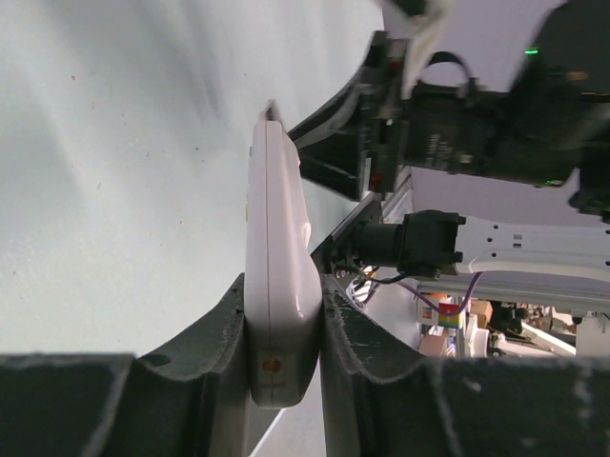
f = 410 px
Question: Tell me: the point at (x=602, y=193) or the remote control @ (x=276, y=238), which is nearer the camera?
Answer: the remote control @ (x=276, y=238)

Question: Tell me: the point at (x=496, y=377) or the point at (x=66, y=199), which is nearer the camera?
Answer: the point at (x=496, y=377)

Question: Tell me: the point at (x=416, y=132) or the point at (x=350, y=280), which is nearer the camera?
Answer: the point at (x=416, y=132)

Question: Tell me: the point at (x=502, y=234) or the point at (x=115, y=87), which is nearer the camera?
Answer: the point at (x=115, y=87)

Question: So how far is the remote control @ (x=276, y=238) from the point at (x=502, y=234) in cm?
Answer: approximately 43.7 centimeters

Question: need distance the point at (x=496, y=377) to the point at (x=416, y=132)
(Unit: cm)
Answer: approximately 25.0 centimeters

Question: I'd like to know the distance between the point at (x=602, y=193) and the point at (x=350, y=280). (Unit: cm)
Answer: approximately 37.2 centimeters

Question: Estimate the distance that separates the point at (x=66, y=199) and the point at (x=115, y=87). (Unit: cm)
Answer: approximately 8.2 centimeters

